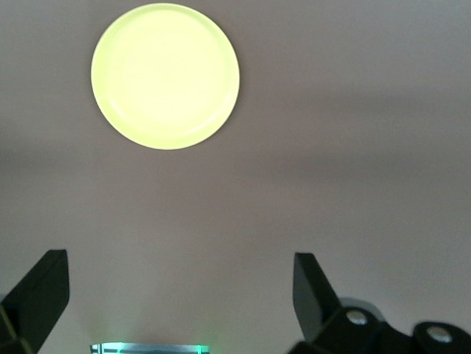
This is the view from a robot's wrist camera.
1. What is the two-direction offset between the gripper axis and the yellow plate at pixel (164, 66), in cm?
It's 4.4cm to the left and 9.2cm up in the gripper's frame.
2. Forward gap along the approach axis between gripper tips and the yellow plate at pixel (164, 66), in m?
Approximately 0.341m.
